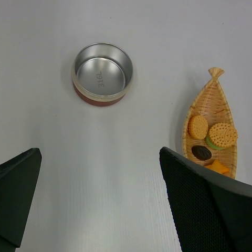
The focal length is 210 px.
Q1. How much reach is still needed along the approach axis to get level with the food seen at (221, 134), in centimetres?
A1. 15.4 centimetres or so.

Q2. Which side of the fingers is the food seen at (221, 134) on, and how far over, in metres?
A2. Should be 0.230 metres to the right.

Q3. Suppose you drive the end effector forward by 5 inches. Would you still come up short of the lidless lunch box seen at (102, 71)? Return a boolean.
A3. True

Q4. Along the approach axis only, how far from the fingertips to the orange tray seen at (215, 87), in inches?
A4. Approximately 9.1 inches.

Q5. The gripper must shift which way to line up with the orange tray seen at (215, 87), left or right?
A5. Should be right.

